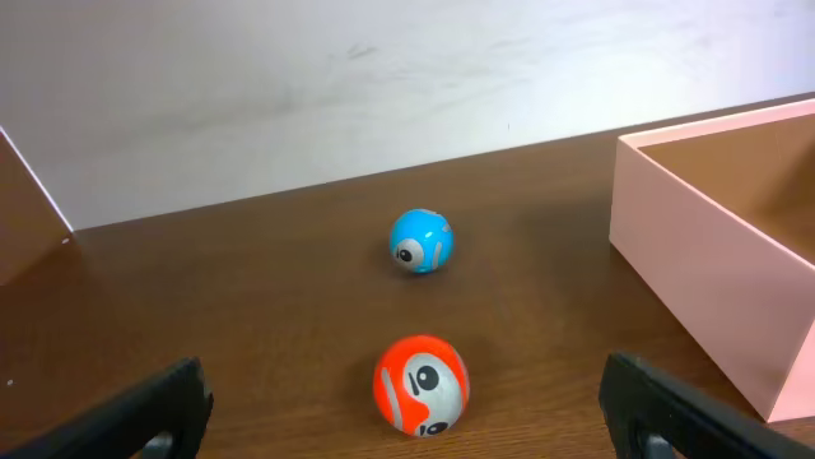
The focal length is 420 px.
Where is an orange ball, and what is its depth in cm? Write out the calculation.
Position in the image: (420, 375)
Edge pixels: (387, 350), (456, 420)
Size in pixels = √((456 − 387)² + (420 − 350)²) = 98 px
Physical size ≈ 5.5 cm
Distance from the camera = focal length × physical size / size in pixels = 420 × 5.5 / 98 = 23.6 cm
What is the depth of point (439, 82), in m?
0.567
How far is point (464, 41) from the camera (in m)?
0.542
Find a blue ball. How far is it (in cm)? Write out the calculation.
Position in the image: (423, 231)
Edge pixels: (421, 209), (421, 272)
Size in pixels = 272 − 209 = 63 px
Physical size ≈ 5.7 cm
Distance from the camera = focal length × physical size / size in pixels = 420 × 5.7 / 63 = 38.0 cm
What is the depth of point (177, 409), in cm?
8.3
